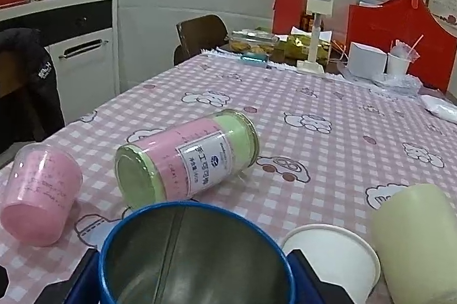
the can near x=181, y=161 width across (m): 0.062
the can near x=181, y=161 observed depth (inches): 10.3
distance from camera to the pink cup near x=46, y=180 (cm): 23.6
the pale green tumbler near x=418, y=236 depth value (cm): 18.0
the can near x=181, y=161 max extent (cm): 14.5
